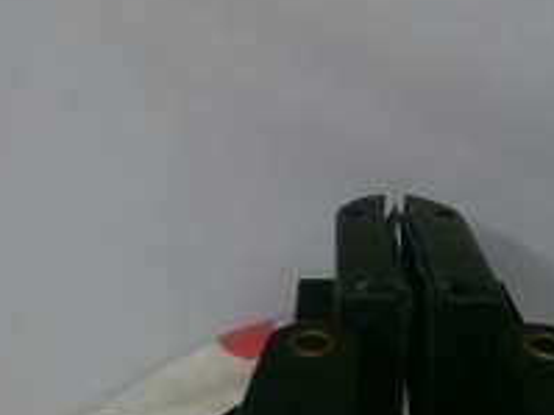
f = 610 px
how far is it the cloth seen at (224, 382) to the spot at pixel (109, 101)
I need it in inches. Number only. Answer: 4
In this photo, does the spot at pixel (324, 257) lie less than 7 inches from the point the shot was taken from? (yes/no) Answer: yes
Along the optical axis, what's the offset from the cloth seen at (224, 382) to the spot at pixel (93, 201), in inches? Number only. Answer: 2
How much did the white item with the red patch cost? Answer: Can't tell from the photo.
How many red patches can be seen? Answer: One.
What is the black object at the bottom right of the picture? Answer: A robot gripper.
The spot at pixel (168, 338) vs the spot at pixel (204, 65): is the first one nearer the camera? (yes/no) Answer: yes
